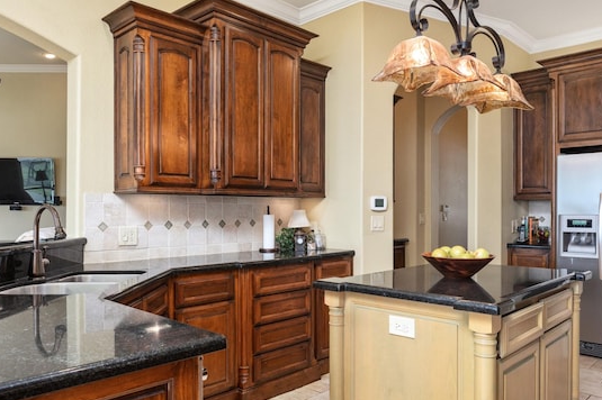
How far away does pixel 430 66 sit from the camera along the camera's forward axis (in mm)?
1935

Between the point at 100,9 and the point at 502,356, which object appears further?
the point at 100,9

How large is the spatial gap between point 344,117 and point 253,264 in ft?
5.11

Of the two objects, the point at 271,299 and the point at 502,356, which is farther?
the point at 271,299

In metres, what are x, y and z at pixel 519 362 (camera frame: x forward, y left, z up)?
(1.96, -0.91, -0.68)

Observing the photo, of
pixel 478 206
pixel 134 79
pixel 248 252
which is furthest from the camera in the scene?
pixel 478 206

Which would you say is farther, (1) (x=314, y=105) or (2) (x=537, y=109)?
(2) (x=537, y=109)

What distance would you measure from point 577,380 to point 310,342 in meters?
1.70

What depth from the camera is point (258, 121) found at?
134 inches

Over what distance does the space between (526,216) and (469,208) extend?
38.8 inches

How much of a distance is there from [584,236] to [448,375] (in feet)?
9.57

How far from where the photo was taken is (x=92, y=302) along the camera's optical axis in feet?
5.40

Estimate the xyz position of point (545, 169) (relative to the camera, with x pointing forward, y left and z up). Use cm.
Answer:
(471, -242, 31)

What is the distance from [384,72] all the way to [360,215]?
1.91m

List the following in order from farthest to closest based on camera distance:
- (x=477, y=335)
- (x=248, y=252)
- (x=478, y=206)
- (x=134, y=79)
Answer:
(x=478, y=206), (x=248, y=252), (x=134, y=79), (x=477, y=335)

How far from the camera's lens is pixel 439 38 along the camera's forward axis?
432 centimetres

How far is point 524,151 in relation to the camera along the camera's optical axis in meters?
4.84

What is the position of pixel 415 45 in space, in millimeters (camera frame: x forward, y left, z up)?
(1940, -464, 624)

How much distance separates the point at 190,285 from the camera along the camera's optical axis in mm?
2819

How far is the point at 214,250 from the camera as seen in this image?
3.65 meters

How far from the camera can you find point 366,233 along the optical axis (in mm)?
3831

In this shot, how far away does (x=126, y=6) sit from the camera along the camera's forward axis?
9.45ft

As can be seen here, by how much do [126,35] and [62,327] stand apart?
2260mm
